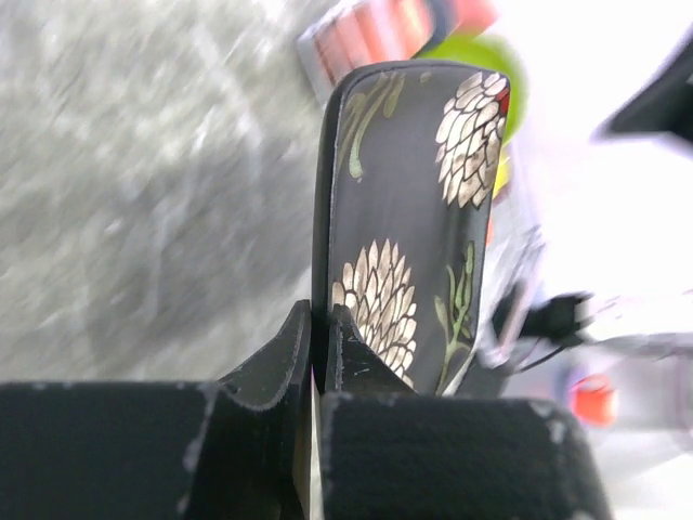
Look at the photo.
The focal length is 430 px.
lens-to-spot at pixel (384, 24) distance:
36 centimeters.
which farther the spot at pixel (522, 177) or the spot at pixel (129, 263):
The spot at pixel (522, 177).
more distant of the spot at pixel (539, 105) / the spot at pixel (293, 490):
The spot at pixel (539, 105).
